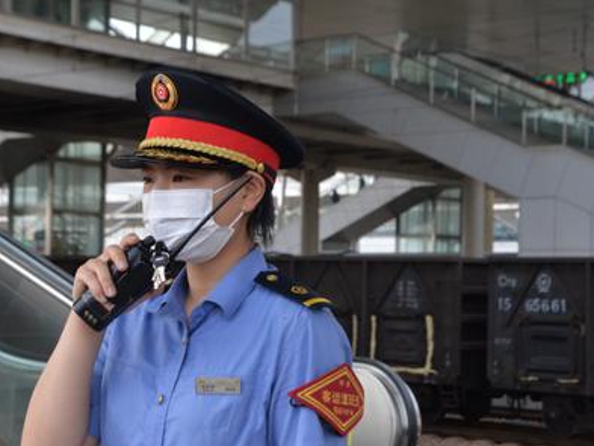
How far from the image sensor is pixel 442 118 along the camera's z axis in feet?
83.3

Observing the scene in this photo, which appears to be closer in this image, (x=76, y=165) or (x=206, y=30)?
(x=206, y=30)

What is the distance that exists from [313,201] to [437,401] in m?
23.7

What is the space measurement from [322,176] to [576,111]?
1620 centimetres

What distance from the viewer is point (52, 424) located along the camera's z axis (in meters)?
2.19

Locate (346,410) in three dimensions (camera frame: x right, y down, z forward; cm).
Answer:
(9, 33, 206)

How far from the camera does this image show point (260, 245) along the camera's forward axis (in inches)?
93.4

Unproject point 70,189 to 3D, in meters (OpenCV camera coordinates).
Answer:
(-6.79, -1.00, 34.98)

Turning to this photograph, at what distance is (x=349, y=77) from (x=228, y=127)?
79.9 feet

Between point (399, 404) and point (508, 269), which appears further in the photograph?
point (508, 269)

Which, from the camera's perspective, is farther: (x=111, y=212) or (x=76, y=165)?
(x=111, y=212)

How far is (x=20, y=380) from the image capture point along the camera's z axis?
6370 mm

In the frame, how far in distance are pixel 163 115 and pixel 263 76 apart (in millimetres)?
23806

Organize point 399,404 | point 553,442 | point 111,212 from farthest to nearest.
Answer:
point 111,212 > point 553,442 > point 399,404

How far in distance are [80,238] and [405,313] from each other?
20.6m

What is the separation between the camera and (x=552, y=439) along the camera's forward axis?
45.7 ft

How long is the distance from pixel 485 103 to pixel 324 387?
77.4ft

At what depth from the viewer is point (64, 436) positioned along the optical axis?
2.20m

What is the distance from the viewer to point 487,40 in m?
38.1

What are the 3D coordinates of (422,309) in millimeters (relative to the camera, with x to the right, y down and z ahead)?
(1670, 1147, 15362)

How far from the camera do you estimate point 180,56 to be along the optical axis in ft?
78.8

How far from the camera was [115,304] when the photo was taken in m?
2.05

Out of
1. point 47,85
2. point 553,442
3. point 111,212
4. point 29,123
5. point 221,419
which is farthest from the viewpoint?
point 111,212
